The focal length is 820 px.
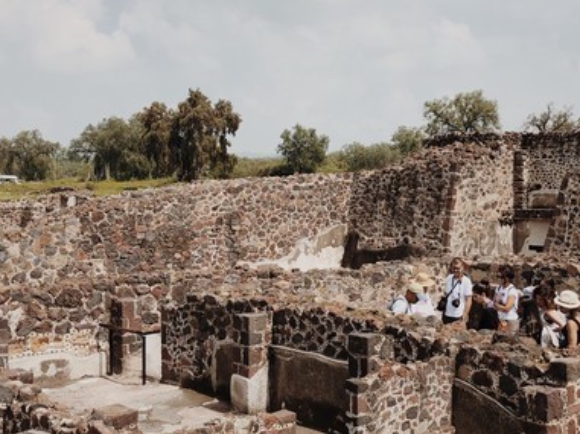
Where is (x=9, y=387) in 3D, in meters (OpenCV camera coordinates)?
(-2.64, 1.61, 7.97)

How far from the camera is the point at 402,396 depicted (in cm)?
758

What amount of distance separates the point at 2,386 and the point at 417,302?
5.63 meters

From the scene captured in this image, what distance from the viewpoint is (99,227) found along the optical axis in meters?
18.2

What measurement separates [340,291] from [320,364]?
3.85m

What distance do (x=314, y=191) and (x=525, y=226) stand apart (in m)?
5.65

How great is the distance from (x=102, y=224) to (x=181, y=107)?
116ft

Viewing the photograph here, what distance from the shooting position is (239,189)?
2063cm

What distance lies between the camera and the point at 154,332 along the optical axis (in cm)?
1256

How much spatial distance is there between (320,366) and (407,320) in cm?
127

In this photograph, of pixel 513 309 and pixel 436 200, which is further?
pixel 436 200

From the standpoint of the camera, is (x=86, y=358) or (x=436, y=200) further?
(x=436, y=200)

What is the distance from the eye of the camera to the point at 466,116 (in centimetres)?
5924

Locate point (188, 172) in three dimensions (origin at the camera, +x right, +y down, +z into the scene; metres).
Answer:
(-6.44, -2.81, 52.68)

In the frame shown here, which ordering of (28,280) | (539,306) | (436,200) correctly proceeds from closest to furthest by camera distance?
1. (539,306)
2. (28,280)
3. (436,200)

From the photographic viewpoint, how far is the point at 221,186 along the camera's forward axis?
20.5 m

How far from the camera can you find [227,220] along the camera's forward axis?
20360 millimetres

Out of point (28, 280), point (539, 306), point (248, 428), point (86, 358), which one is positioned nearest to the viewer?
point (248, 428)

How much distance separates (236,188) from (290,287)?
7991mm

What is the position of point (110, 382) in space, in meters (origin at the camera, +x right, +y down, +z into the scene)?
(-2.59, 2.41, 12.11)

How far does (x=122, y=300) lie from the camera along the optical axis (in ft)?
41.0

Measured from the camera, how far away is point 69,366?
1233cm

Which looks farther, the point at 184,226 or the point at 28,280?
the point at 184,226
